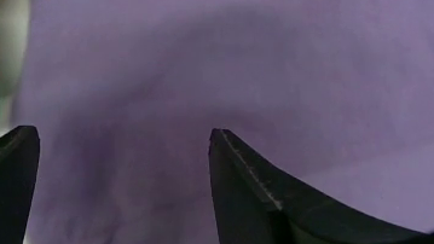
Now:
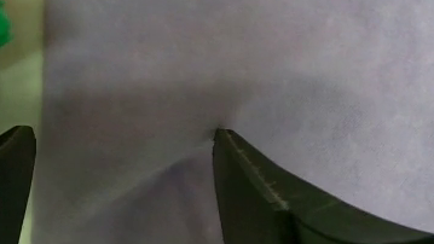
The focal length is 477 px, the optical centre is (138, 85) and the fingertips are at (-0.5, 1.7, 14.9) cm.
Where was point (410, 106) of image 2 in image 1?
[338, 30]
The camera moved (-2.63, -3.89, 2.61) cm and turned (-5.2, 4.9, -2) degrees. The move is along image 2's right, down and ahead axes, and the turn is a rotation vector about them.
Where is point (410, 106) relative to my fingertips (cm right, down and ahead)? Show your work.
Same point in image 1: (338, 30)
Lens distortion: small
With the camera's turn undone = (338, 30) rotated by (5.2, -4.9, 2) degrees = (296, -6)
Shift in x = 296 - 410 = -114 px
Pixels from centre = 296 - 138 = 158 px
Depth = (focal length · move right - pixels from centre · move ahead) / shift = (477 · (-2.63) - 158 · 2.61) / (-114) = (-1254.51 - 412.38) / (-114) = -1666.89 / (-114) = 14.6 cm
Right of the camera = (x - centre x) · depth / focal length = (410 - 138) · 14.6 / 477 = 8.3 cm
Down from the camera = (y - centre y) · depth / focal length = (106 - 85) · 14.6 / 477 = 0.6 cm
From the fingertips = (right, down, depth) - fingertips = (8.3, 0.6, 14.6) - (-0.5, 1.7, 14.9) = (8.8, -1.1, -0.3) cm
Between the fingers? no
